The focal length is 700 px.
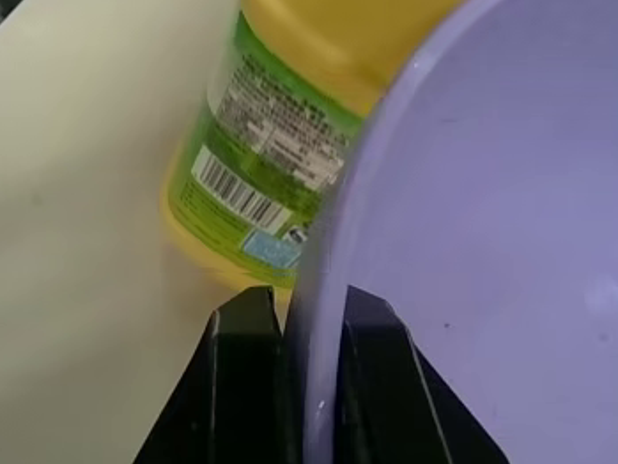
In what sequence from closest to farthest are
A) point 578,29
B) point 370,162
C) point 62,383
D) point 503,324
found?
point 370,162 → point 578,29 → point 503,324 → point 62,383

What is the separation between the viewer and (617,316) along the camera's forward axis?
0.14 m

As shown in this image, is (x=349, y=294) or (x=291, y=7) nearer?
(x=349, y=294)

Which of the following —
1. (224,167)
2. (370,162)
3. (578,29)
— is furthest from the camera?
(224,167)

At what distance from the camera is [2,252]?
23.6 centimetres

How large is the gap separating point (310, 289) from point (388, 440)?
0.72 inches

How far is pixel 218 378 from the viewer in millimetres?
67

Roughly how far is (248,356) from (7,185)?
0.20 m

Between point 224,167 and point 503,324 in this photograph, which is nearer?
point 503,324

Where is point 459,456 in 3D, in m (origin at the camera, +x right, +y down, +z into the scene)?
(0.014, 0.020, 0.064)

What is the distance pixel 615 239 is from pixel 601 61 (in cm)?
4.0

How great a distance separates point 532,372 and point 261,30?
87 millimetres

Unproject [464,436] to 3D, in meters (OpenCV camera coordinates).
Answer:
(0.015, 0.019, 0.066)

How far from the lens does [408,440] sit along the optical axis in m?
0.06

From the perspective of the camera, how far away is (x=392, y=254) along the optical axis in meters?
0.12

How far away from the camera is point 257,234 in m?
0.20

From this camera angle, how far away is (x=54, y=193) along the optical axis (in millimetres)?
250

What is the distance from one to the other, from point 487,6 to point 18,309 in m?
0.20

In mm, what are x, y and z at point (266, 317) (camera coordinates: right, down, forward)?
(-5, 9, 76)

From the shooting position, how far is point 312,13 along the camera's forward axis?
5.40 inches

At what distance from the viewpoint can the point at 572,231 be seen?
13.9 centimetres

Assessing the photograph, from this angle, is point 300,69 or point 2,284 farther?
point 2,284
